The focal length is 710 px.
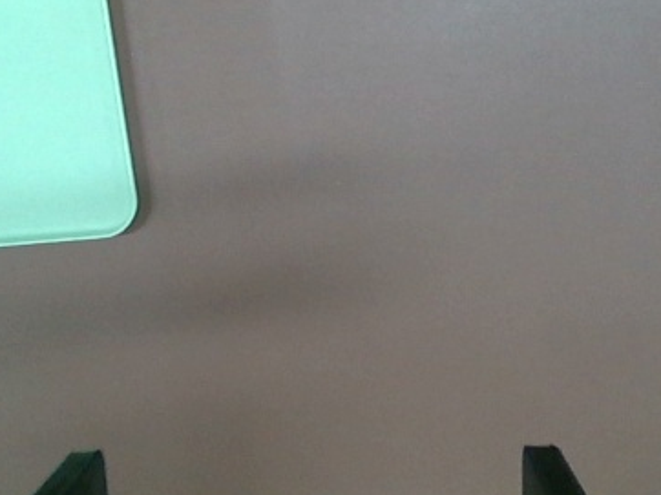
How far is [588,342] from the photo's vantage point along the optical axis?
0.656m

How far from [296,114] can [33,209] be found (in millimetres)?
260

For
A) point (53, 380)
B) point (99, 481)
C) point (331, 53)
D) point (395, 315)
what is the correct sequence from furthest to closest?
point (53, 380), point (395, 315), point (331, 53), point (99, 481)

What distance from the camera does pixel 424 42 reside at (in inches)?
23.50

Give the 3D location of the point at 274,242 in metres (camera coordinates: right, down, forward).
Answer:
(-0.051, -0.006, 0.654)

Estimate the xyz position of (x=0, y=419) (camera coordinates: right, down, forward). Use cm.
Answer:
(-32.6, 16.9, 72.4)

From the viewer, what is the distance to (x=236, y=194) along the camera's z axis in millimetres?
646

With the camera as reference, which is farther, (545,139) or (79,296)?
(79,296)

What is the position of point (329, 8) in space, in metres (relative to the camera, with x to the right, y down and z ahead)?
(-0.001, -0.206, 0.596)

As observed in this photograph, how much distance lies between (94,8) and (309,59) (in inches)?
7.57

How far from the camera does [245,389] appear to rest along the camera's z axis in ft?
2.281

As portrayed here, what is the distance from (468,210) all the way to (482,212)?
1.3 cm

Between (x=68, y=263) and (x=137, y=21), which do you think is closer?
(x=137, y=21)

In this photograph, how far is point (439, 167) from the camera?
0.624 metres

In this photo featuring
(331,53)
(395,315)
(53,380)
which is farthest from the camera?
(53,380)

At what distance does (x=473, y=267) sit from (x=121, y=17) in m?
0.384

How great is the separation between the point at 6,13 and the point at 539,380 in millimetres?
587

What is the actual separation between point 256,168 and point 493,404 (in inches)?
12.44

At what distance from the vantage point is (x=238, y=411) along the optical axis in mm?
701

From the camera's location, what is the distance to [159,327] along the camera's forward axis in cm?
68.5

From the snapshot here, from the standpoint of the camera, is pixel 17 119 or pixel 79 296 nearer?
pixel 17 119

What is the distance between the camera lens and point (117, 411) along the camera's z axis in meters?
0.712

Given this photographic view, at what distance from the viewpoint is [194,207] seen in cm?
65.2
